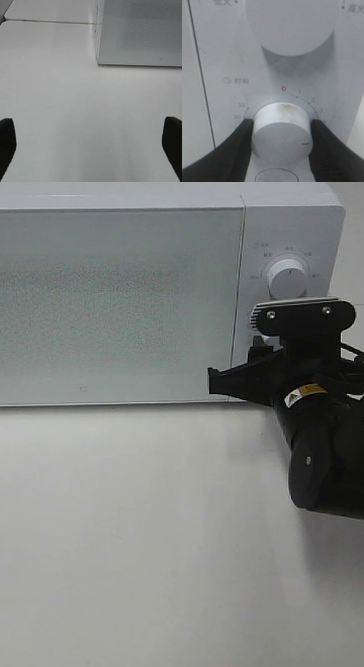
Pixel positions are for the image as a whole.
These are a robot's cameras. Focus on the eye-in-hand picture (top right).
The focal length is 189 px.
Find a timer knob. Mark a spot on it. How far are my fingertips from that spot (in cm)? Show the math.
Where the fingertips would meet: at (281, 132), depth ≈ 12.0 cm
Timer knob: at (280, 138), depth ≈ 10.5 cm
Forward = object depth − fingertip depth = 10.5 − 12.0 = -1.5 cm
Right of the fingertips ≈ 0.0 cm
Down from the fingertips ≈ -0.1 cm
Distance = √(forward² + right² + down²) = √((-1.5)² + 0.0² + (-0.1)²) = 1.5 cm
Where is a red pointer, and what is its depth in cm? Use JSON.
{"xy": [304, 143], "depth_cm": 10.6}
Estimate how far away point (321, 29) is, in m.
0.076
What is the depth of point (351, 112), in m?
0.117
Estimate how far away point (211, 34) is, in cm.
9.6
